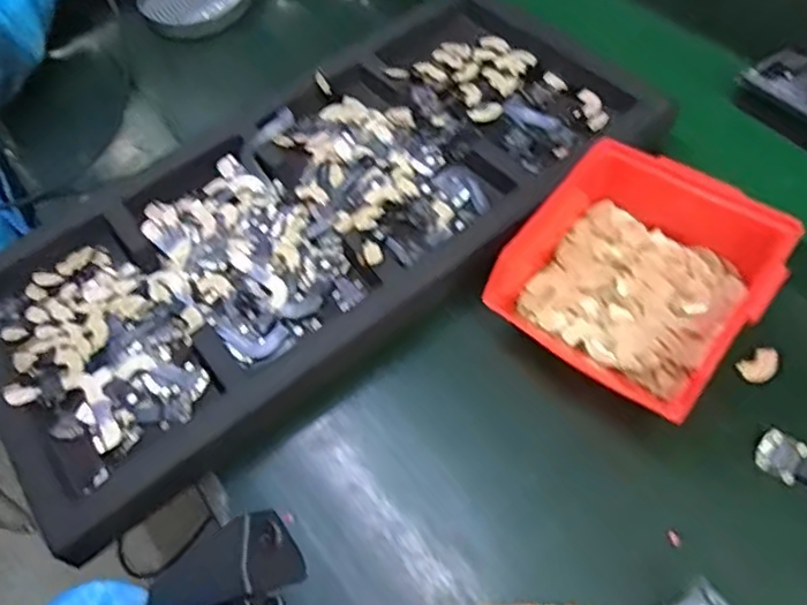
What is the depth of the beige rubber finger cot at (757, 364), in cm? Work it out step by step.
Endpoints: (734, 366), (780, 366)
Physical size ≈ 2.6 cm
Size in the image = 780 − 734 = 46 px
Focal length ≈ 720 px
Depth = focal length × physical size ÷ size in the image = 720 × 2.6 ÷ 46 = 40.7 cm
